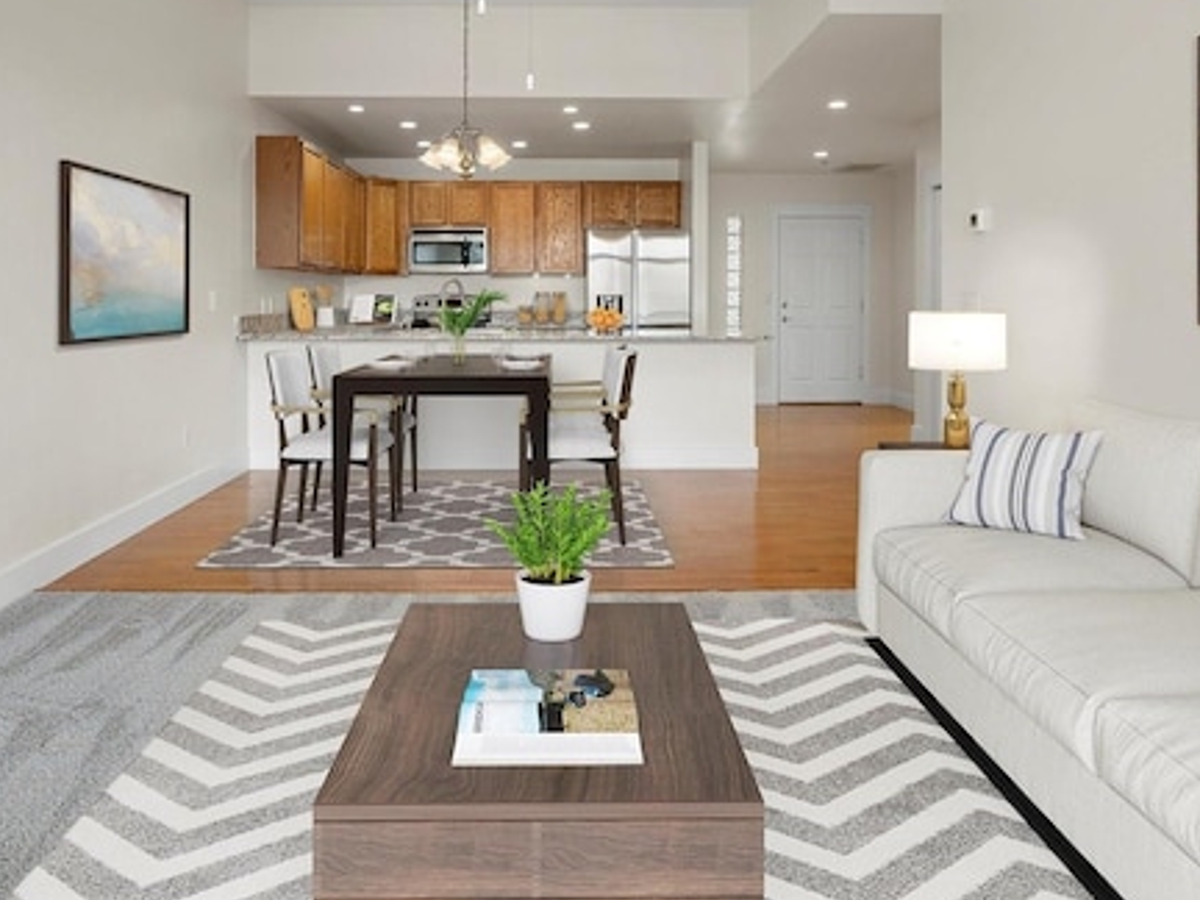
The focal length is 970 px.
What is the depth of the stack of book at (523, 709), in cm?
170.6
